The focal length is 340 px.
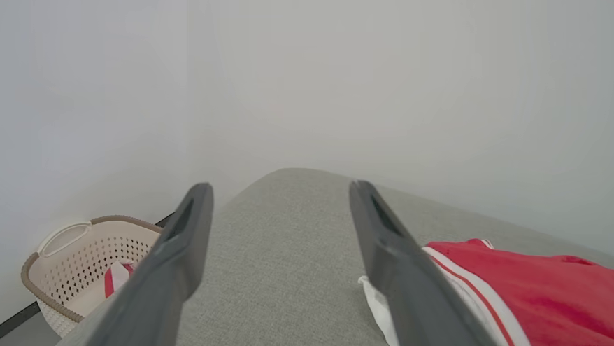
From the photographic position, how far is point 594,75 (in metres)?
0.528

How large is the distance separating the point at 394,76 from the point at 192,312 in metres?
0.510

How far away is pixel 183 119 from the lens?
85.6 cm

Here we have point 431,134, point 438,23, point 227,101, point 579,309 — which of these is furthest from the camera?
point 227,101

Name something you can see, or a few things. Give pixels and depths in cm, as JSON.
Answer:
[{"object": "garment", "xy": [571, 312], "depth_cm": 25.6}]

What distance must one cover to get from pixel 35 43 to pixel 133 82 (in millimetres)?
205

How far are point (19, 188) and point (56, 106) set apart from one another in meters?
0.153

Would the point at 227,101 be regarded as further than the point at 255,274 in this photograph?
Yes

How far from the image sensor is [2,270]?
56.2 cm

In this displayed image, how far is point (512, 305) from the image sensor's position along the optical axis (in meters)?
0.269

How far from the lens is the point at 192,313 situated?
1.009 feet

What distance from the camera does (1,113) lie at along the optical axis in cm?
48.2

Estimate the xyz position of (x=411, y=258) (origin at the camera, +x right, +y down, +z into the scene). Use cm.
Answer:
(2.2, 1.8, 7.7)

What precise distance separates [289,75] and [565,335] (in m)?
0.590

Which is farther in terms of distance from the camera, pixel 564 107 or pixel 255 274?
pixel 564 107

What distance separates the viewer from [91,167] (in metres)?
0.665

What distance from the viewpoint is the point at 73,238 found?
67.1 centimetres

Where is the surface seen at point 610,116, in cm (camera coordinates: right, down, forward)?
(47.9, -8.9, 54.9)
